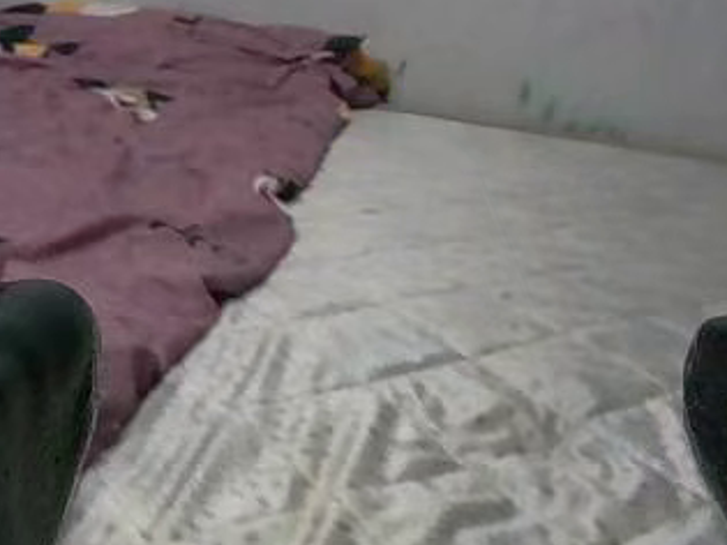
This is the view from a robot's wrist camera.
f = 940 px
(1) From where this photo was taken, how far away is the surface at <448, 264>?
(a) 2419 millimetres
(b) 822 millimetres
(c) 4149 millimetres
(d) 1410 millimetres
Solution: (b) 822 millimetres
(2) The surface at <61, 451> vs the surface at <474, 476>, which is nearer the lens?
(a) the surface at <474, 476>
(b) the surface at <61, 451>
Solution: (b) the surface at <61, 451>
(3) the depth at the surface at <165, 35>?
(a) 3690 millimetres
(b) 1334 millimetres
(c) 2219 millimetres
Solution: (b) 1334 millimetres
(4) Give the depth of the surface at <707, 396> relative to the camera.
(a) 156 millimetres
(b) 99 millimetres
Solution: (b) 99 millimetres
